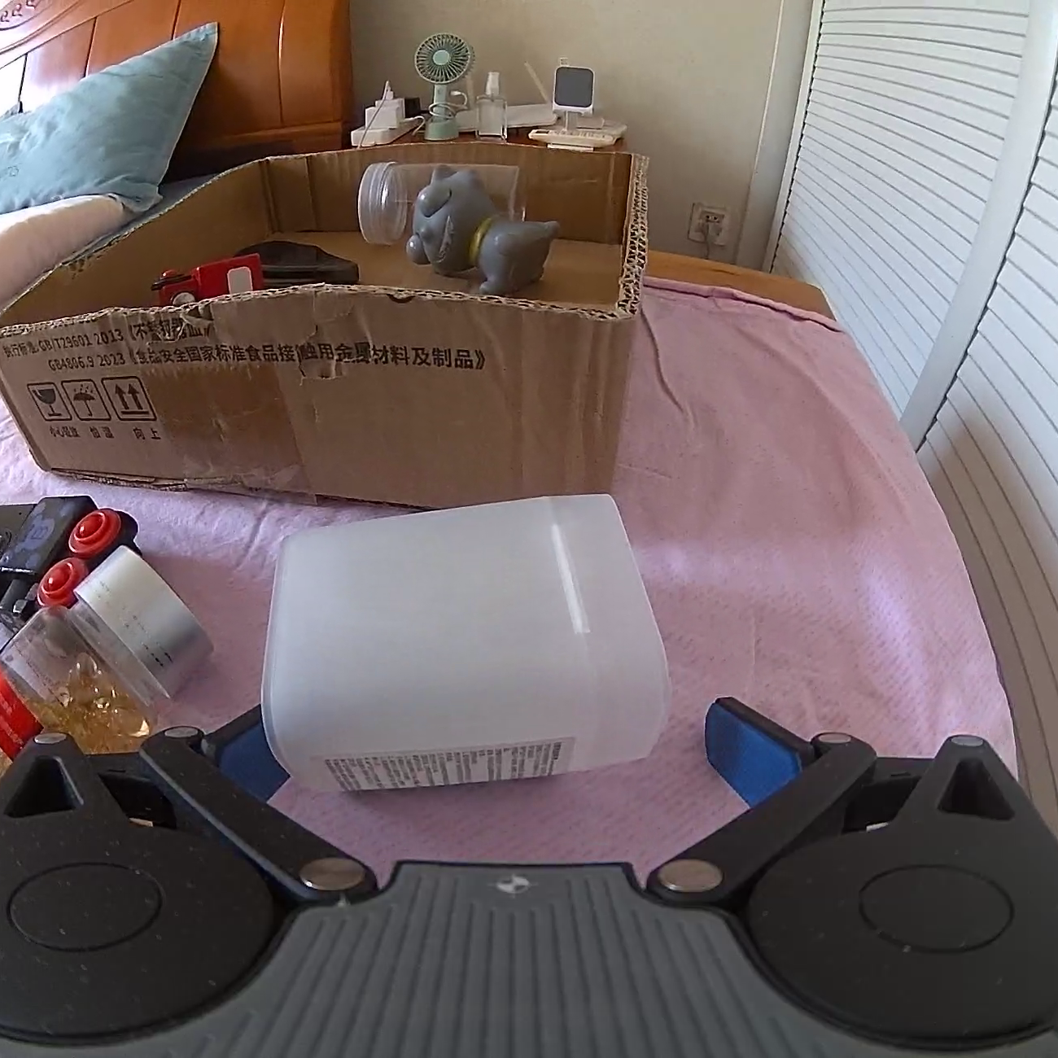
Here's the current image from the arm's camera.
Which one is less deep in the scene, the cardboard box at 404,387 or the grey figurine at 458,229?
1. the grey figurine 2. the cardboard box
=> 2. the cardboard box
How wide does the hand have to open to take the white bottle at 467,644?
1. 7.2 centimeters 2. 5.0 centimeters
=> 1. 7.2 centimeters
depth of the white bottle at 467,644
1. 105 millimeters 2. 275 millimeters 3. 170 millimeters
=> 1. 105 millimeters
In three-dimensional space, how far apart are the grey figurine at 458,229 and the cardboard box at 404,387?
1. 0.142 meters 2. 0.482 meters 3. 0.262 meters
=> 1. 0.142 meters
